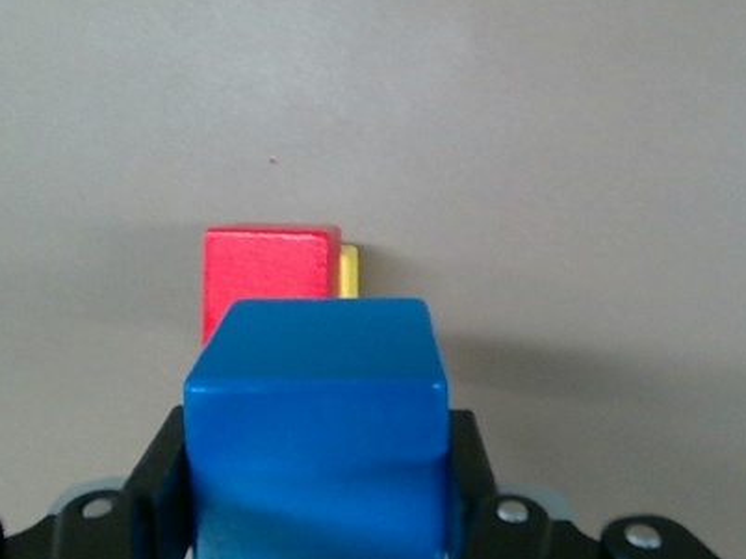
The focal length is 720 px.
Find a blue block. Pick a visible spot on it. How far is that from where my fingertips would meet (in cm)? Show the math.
Where the fingertips would meet: pixel (328, 450), depth ≈ 16.4 cm
Blue block: pixel (316, 398), depth ≈ 12.9 cm
Forward = object depth - fingertip depth = 12.9 - 16.4 = -3.5 cm
Right of the fingertips ≈ 0.0 cm
Down from the fingertips ≈ -2.2 cm
Total distance = sqrt(forward^2 + right^2 + down^2) = sqrt((-3.5)^2 + 0.0^2 + (-2.2)^2) = 4.1 cm
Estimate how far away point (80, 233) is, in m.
0.384
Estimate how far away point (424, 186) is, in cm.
37.2
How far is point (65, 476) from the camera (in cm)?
38.4
